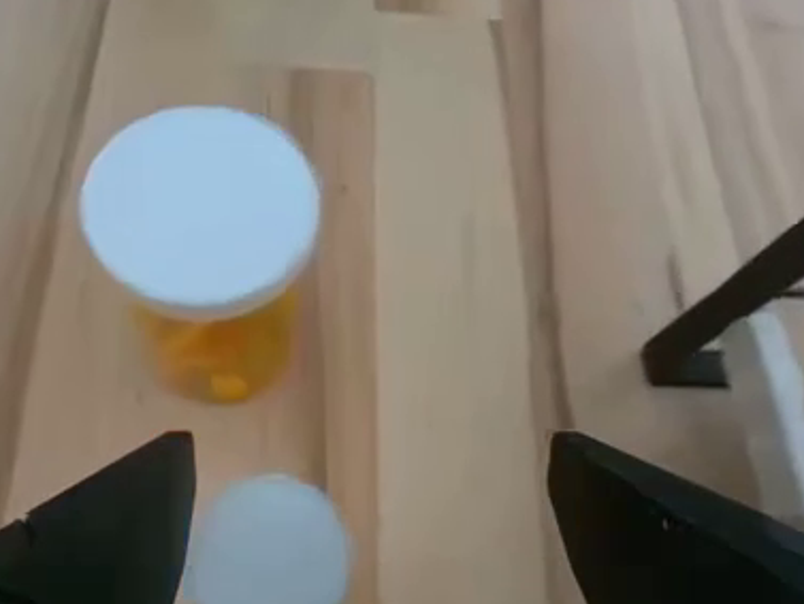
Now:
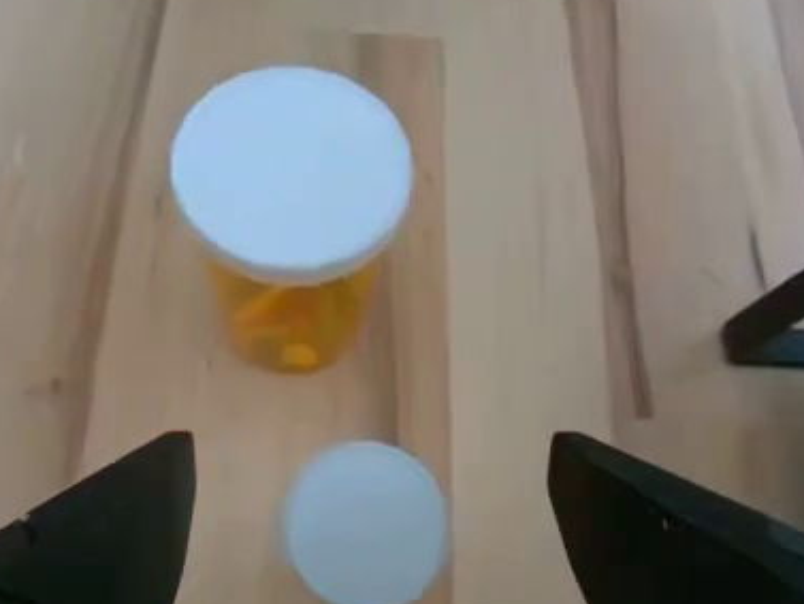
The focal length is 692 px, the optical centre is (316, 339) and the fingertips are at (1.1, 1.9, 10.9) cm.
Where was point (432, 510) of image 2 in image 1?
[337, 542]
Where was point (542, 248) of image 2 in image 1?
[469, 278]
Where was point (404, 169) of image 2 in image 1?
[310, 208]
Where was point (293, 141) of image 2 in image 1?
[203, 181]
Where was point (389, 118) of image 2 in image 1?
[296, 157]
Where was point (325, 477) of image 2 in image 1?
[235, 510]
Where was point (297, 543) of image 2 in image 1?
[203, 576]
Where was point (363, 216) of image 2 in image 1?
[271, 253]
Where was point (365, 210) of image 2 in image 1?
[273, 247]
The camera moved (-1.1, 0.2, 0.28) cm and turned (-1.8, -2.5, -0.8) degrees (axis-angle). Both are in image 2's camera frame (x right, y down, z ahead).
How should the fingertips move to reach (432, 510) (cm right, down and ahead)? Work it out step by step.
Same point in image 1: (337, 542)
Lens distortion: small
Without the rotation = (337, 542) rotated by (1.8, 2.5, 0.8) degrees = (364, 519)
Shift in x = 364 - 432 = -68 px
Pixels from centre = 364 - 316 = 48 px
Depth = (focal length * move right - pixels from centre * move ahead) / shift = (692 * (-1.1) - 48 * 0.28) / (-68) = (-761.2 - 13.44) / (-68) = -774.64 / (-68) = 11.4 cm
Right of the camera = (x - centre x) * depth / focal length = (432 - 316) * 11.4 / 692 = 1.9 cm
Down from the camera = (y - centre y) * depth / focal length = (510 - 339) * 11.4 / 692 = 2.8 cm
From the fingertips = (right, down, depth) - fingertips = (1.9, 2.8, 11.4) - (1.1, 1.9, 10.9) = (0.8, 0.9, 0.5) cm
Between the fingers? maybe
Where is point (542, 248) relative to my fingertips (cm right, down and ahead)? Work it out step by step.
Same point in image 1: (469, 278)
Lens distortion: small
Without the rotation = (469, 278) rotated by (1.8, 2.5, 0.8) degrees = (503, 258)
Shift in x = 503 - 542 = -39 px
Pixels from centre = 503 - 316 = 187 px
Depth = (focal length * move right - pixels from centre * move ahead) / shift = (692 * (-1.1) - 187 * 0.28) / (-39) = (-761.2 - 52.36) / (-39) = -813.56 / (-39) = 20.9 cm
Right of the camera = (x - centre x) * depth / focal length = (542 - 316) * 20.9 / 692 = 6.8 cm
Down from the camera = (y - centre y) * depth / focal length = (248 - 339) * 20.9 / 692 = -2.7 cm
From the fingertips = (right, down, depth) - fingertips = (6.8, -2.7, 20.9) - (1.1, 1.9, 10.9) = (5.7, -4.6, 10.0) cm
Between the fingers? no
